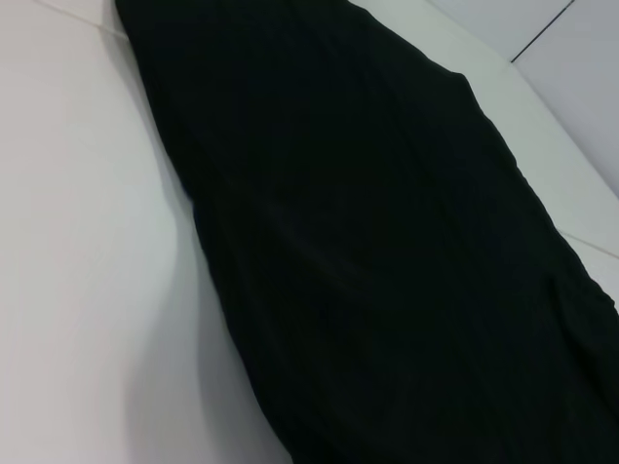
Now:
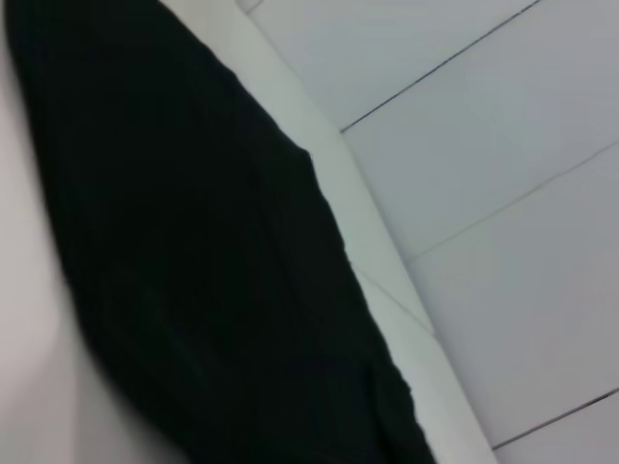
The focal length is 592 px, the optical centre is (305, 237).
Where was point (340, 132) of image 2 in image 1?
[510, 62]
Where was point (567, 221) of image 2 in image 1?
out of view
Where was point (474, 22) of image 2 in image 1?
out of view
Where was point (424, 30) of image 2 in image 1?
out of view
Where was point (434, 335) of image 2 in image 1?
out of view
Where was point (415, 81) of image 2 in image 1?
out of view
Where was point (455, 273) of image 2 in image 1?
out of view
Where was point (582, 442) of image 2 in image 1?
out of view
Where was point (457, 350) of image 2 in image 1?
out of view
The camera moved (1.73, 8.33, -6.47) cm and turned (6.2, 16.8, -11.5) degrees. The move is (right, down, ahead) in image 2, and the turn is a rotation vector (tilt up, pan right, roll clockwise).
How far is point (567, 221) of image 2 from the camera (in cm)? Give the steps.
Match in image 1: out of view, so can't triangulate
Depth by eye: about 106.4 cm
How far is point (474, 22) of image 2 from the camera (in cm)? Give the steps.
Match in image 1: out of view, so can't triangulate
Depth by eye: about 128.6 cm
